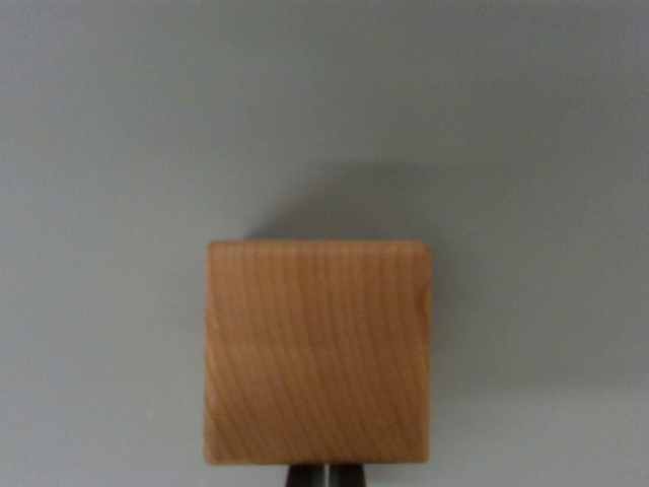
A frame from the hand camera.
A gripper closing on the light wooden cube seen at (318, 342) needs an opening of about 4.3 cm.
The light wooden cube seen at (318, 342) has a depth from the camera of 11.8 cm.
